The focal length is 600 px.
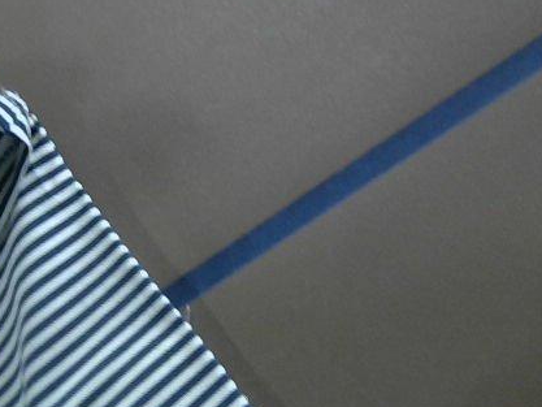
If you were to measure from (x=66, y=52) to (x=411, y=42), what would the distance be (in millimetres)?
139

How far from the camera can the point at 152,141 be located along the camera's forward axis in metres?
0.233

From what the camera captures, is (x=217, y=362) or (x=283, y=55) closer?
(x=217, y=362)

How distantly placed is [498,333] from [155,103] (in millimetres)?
149

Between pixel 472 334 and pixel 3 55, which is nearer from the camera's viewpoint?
pixel 472 334

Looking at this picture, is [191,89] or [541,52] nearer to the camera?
[541,52]

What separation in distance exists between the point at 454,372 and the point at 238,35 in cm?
14.4

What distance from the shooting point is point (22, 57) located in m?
0.251

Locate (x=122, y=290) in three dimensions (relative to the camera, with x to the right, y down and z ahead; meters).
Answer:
(-0.052, 0.030, 0.208)

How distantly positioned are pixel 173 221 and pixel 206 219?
0.013m

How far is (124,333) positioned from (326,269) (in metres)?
0.073

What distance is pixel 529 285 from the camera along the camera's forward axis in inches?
7.87

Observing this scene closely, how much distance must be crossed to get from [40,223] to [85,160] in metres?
0.034

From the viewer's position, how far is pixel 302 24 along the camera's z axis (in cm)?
23.0

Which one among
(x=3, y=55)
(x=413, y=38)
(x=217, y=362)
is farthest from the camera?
(x=3, y=55)

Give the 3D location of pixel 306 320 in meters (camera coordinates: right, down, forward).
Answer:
(0.012, 0.041, 0.211)

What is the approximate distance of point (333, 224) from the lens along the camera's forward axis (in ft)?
0.705

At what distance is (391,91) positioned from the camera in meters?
0.219

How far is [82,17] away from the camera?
249 mm

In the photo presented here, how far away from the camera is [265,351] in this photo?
212mm

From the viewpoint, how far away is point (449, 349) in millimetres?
201

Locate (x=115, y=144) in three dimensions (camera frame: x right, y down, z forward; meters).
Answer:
(-0.062, -0.023, 0.236)

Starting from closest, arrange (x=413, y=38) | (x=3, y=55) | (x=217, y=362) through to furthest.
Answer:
1. (x=217, y=362)
2. (x=413, y=38)
3. (x=3, y=55)
